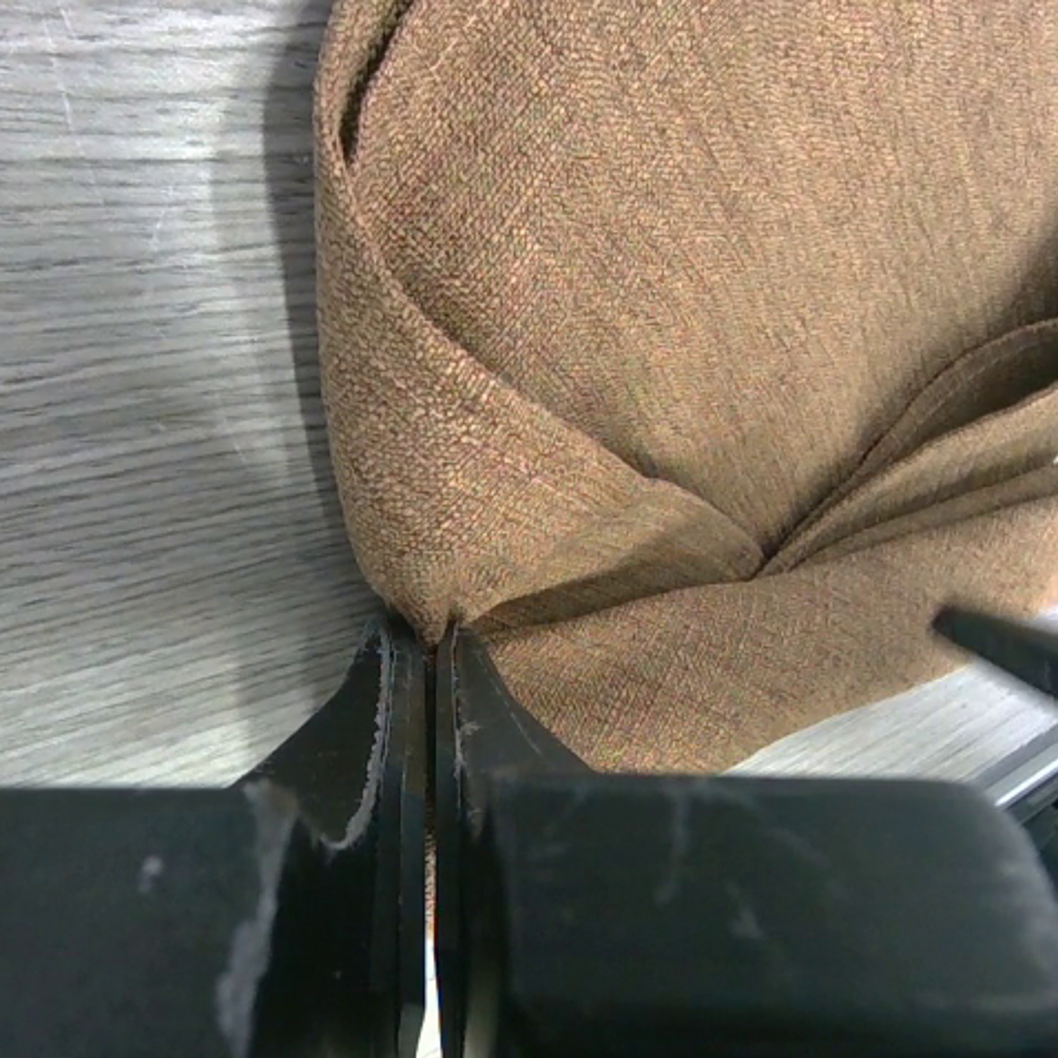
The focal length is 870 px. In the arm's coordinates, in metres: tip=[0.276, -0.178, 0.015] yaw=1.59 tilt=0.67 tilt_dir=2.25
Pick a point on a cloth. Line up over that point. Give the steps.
Cloth: pixel (731, 310)
Spot straight below the gripper: (408, 627)
Error right in the picture ≈ 0.068 m
Error up in the picture ≈ 0.048 m
Picture right, in the arm's axes = (cos(yaw), sin(yaw)) = (cos(1.59), sin(1.59)) = (-0.019, 1.000)
Picture up, in the arm's axes = (-sin(yaw), cos(yaw)) = (-1.000, -0.019)
Move = error right × picture right + error up × picture up = 0.068 × (-0.019, 1.000) + 0.048 × (-1.000, -0.019) = (-0.049, 0.067) m
New position = tip + move = (0.276, -0.178) + (-0.049, 0.067) = (0.227, -0.111) m
Length of the move = √((-0.049)² + 0.067²) = 0.083 m
Already lined up (within 0.02 m)? 0.083 ≥ 0.02, so no
